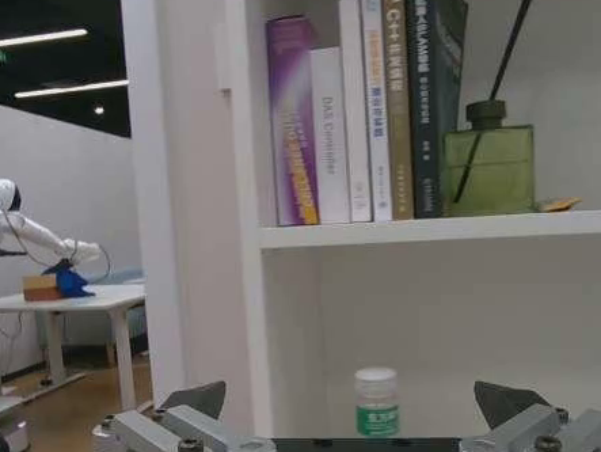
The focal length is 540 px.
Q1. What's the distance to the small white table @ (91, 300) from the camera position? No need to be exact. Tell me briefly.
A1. Somewhere near 311 cm.

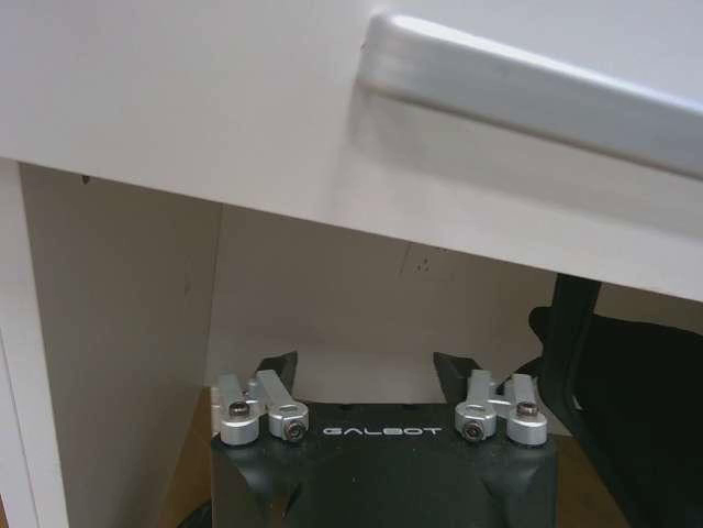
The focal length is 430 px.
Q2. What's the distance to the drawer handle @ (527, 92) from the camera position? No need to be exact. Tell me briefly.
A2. Somewhere near 13 cm.

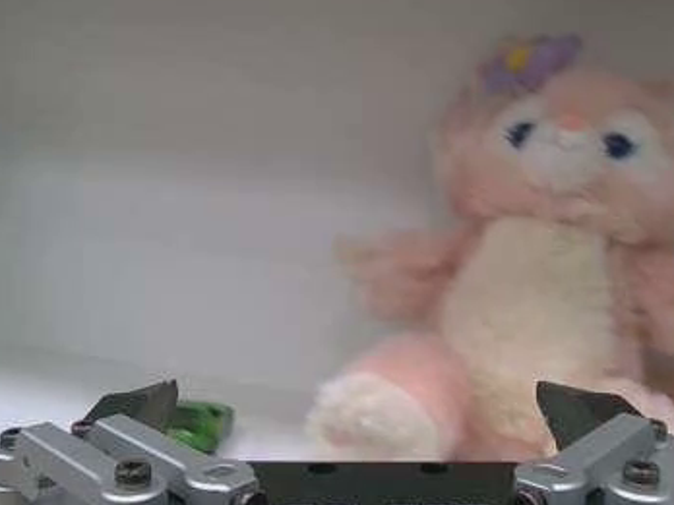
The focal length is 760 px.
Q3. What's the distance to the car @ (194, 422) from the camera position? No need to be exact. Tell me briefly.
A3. Somewhere near 42 cm.

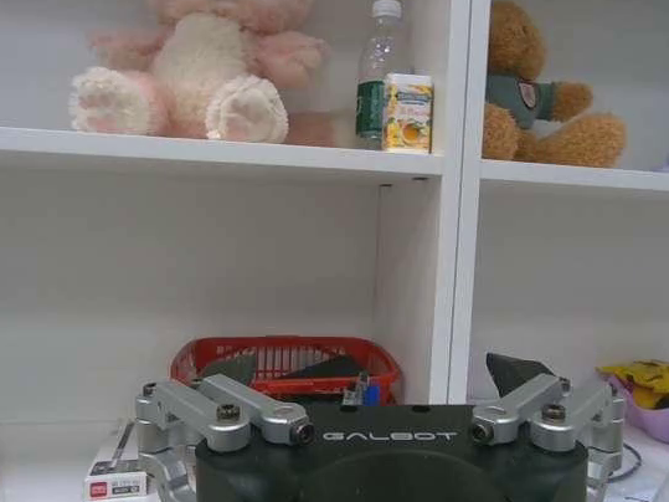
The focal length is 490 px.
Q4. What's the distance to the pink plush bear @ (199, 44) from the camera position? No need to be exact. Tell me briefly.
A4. Somewhere near 51 cm.

